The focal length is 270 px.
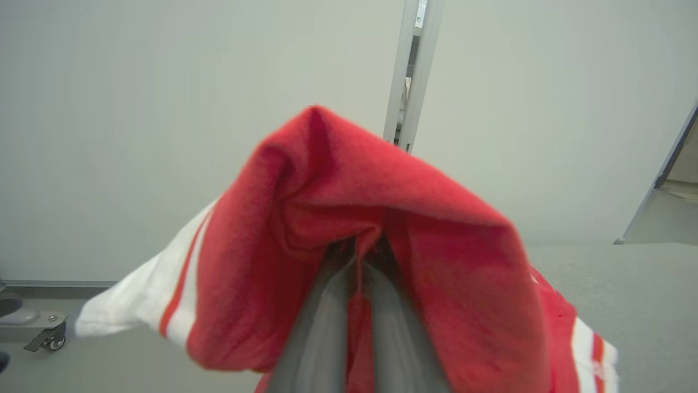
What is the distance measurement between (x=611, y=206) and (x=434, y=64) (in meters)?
0.85

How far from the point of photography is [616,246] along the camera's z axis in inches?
22.55

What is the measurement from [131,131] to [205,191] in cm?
19.3

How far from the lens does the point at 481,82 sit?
0.66 meters

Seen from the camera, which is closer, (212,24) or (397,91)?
(212,24)

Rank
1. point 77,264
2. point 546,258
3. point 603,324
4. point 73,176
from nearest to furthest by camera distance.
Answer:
point 603,324
point 546,258
point 73,176
point 77,264

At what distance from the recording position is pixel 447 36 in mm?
603

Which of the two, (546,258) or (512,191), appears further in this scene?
(512,191)

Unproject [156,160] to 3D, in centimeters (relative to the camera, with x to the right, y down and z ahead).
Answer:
(-42.7, -7.8, 58.5)

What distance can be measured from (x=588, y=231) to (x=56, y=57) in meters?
1.55

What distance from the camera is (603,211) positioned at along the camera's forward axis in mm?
911

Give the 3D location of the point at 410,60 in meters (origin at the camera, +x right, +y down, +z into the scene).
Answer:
(0.145, -0.315, 0.618)

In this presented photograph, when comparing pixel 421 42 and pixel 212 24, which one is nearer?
pixel 212 24

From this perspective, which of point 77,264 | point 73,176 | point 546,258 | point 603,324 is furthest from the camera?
point 77,264

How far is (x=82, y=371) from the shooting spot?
532 millimetres

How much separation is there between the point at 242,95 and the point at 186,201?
28.6 centimetres

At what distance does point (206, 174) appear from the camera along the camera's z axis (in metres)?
0.62

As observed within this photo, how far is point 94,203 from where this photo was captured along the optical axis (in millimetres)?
591

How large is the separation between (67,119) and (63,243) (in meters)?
0.31

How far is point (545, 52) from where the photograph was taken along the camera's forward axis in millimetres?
655

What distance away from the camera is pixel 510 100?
689 mm

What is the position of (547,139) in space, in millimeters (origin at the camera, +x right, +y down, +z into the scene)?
(575, -162, 753)

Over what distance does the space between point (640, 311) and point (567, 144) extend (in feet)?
1.83
